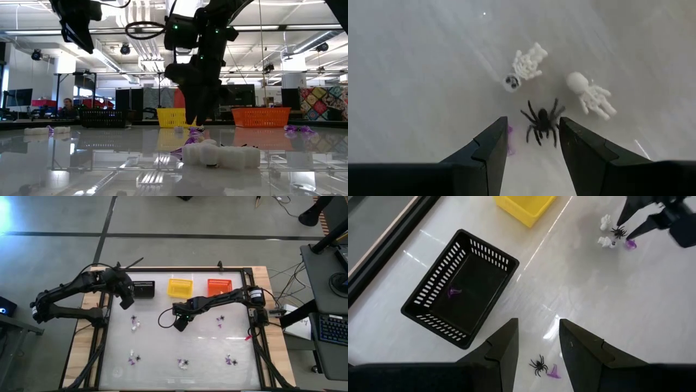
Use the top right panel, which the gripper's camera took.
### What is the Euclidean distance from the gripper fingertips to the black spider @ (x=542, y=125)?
1.8 centimeters, roughly.

